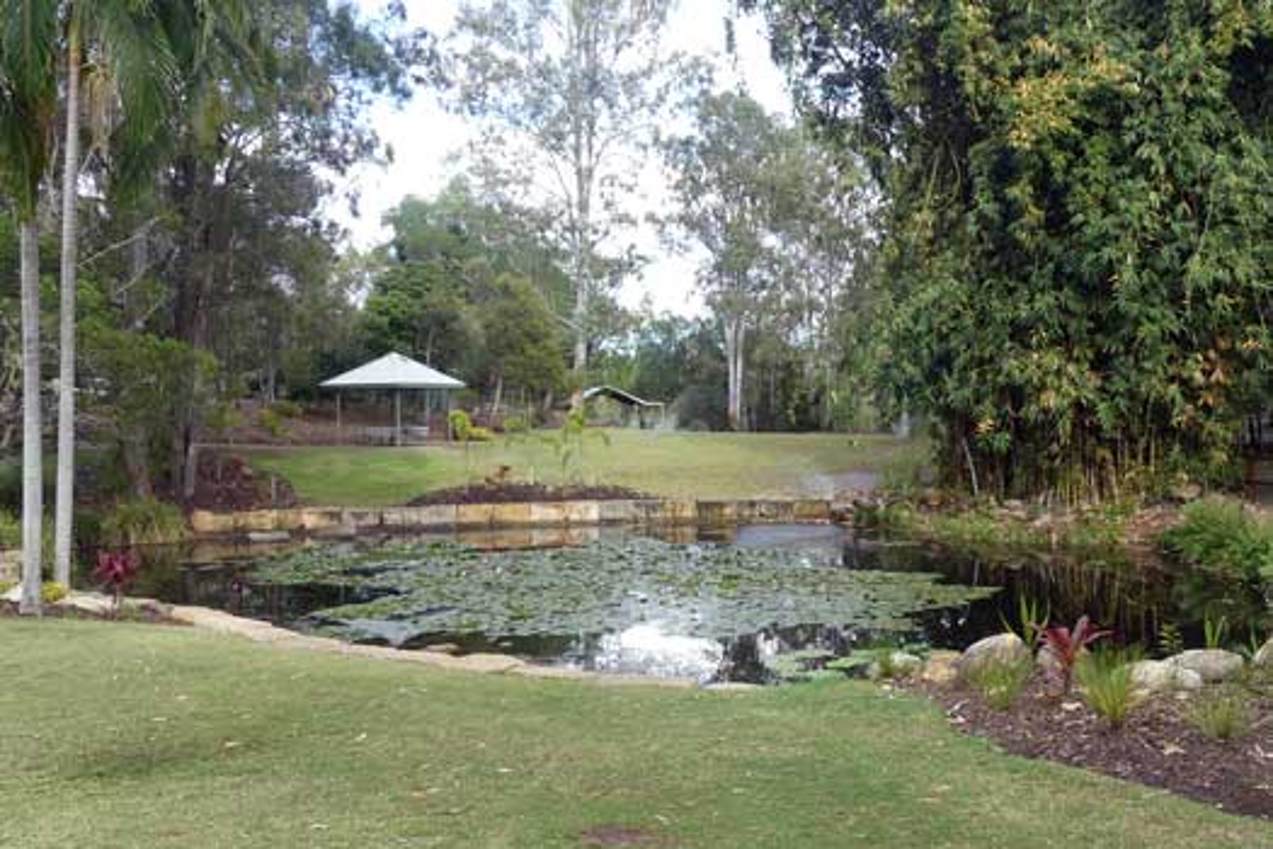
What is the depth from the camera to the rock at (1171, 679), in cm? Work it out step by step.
Edges: (1132, 681), (1199, 674)
Actual size parallel to the image plane ≈ 31.2 cm
Size in pixels = √((1199 − 1132)² + (681 − 674)²) = 67 px
Focal length ≈ 1090 px
Depth = focal length × actual size / size in pixels = 1090 × 31.2 / 67 = 507.6 cm
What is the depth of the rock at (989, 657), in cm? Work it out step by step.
Edges: (956, 662), (1029, 647)
Actual size parallel to the image plane ≈ 37.4 cm
Size in pixels = √((1029 − 956)² + (662 − 647)²) = 75 px
Depth = focal length × actual size / size in pixels = 1090 × 37.4 / 75 = 543.5 cm
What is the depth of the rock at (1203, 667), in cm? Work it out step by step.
Edges: (1172, 660), (1244, 660)
Actual size parallel to the image plane ≈ 35.9 cm
Size in pixels = 1244 − 1172 = 72 px
Depth = focal length × actual size / size in pixels = 1090 × 35.9 / 72 = 543.5 cm
